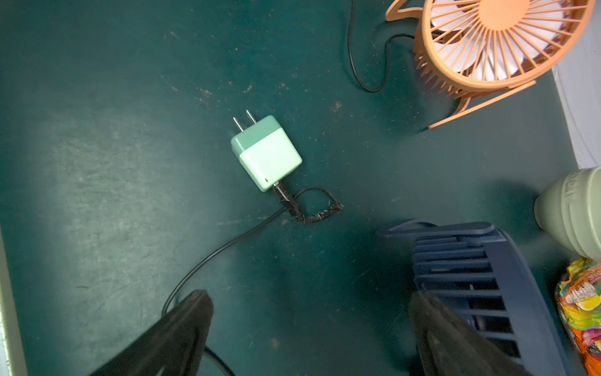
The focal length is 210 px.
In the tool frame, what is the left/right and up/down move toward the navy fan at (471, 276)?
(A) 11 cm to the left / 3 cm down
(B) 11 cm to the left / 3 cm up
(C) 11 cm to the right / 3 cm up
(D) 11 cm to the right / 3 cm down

D

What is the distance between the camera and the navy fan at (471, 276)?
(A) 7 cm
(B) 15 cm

B

